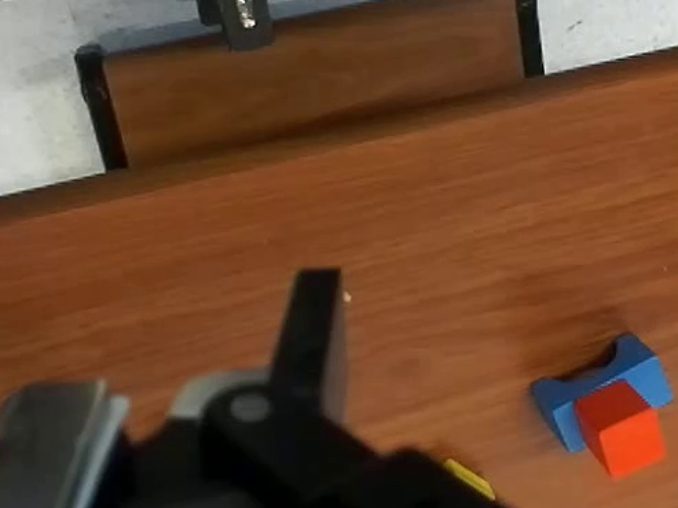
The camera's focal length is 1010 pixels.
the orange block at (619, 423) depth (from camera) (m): 0.479
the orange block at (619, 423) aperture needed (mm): 35
